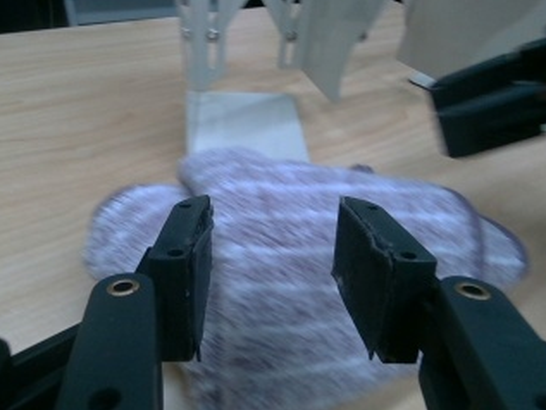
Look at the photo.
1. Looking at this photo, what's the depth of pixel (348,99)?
Somewhere near 36.3 cm.
